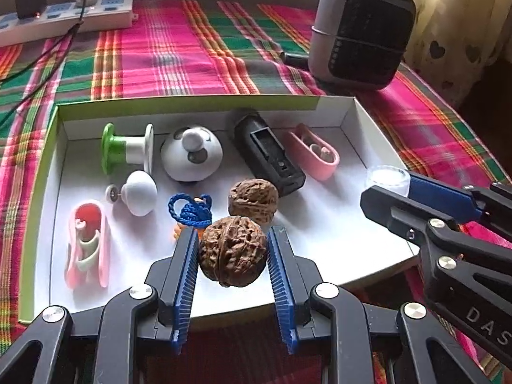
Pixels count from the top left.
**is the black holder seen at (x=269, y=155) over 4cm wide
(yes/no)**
no

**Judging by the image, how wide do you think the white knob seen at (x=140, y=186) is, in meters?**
0.021m

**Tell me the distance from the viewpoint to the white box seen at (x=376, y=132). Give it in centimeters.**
21.7cm

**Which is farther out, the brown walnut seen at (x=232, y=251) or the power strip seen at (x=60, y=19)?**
the power strip

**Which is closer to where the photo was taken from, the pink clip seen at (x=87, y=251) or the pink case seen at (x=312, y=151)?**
the pink clip

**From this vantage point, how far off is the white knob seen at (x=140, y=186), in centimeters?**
15.7cm

